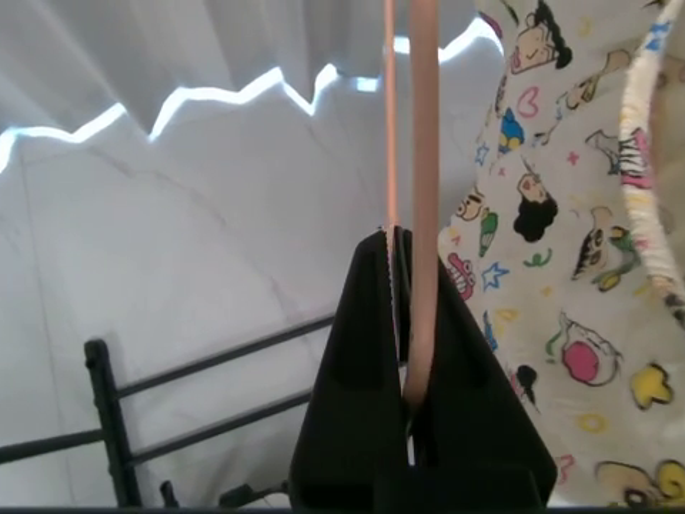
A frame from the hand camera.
Pixel x=320, y=214 lies at roughly 113.4 cm from the camera.
Pixel x=53, y=317 lies at roughly 106.1 cm from the camera.
Pixel x=97, y=130 lies at roughly 116.5 cm from the camera.
Pixel x=333, y=122 lies at roughly 119.2 cm from the camera.
